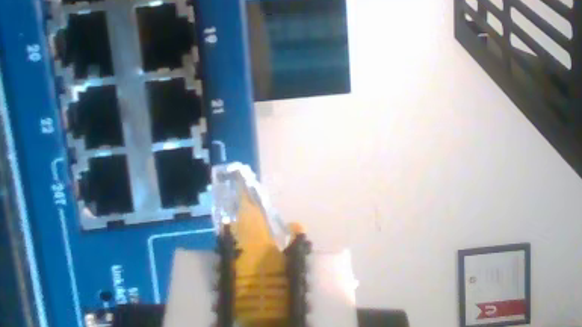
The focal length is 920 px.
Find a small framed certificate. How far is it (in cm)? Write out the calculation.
Pixel: (493, 274)
Endpoints: (458, 286), (529, 286)
Apparent span = 529 - 458 = 71 px
True span ≈ 29.9 cm
Distance = focal length × true span / apparent span = 920 × 29.9 / 71 = 387.4 cm
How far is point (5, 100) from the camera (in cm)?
16.6
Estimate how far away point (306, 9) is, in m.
2.92
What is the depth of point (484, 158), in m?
3.30
